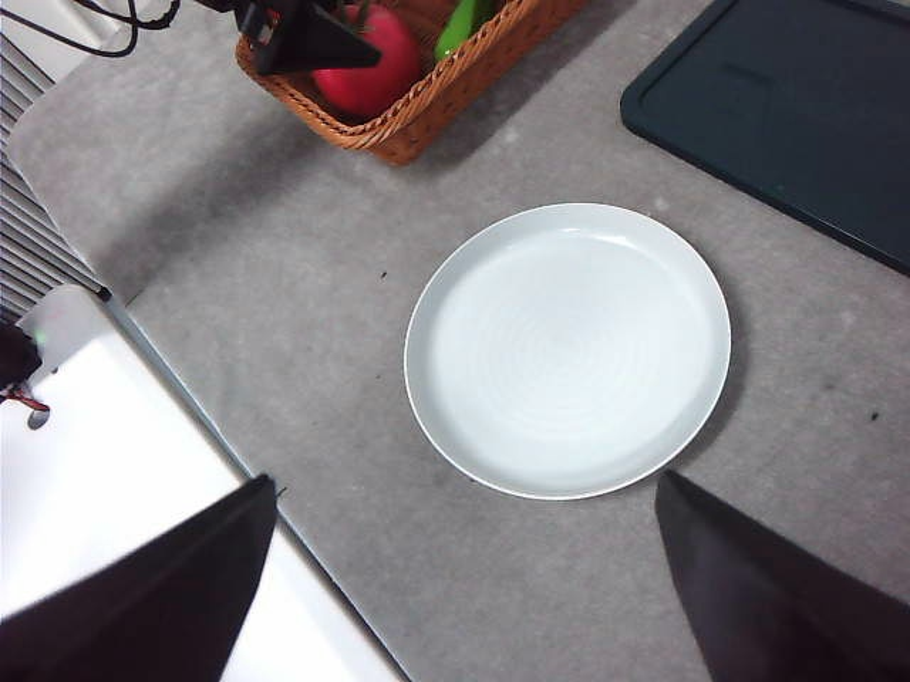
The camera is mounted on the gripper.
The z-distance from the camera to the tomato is 450 millimetres.
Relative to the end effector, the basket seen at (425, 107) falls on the left.
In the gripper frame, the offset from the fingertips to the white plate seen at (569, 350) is 60 millimetres right, 70 millimetres down and 245 millimetres forward.
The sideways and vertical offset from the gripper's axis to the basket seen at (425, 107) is 27 millimetres left and 62 millimetres up.
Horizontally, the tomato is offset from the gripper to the left.
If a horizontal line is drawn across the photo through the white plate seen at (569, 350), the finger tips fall below it.
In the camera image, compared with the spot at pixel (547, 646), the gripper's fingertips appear higher.
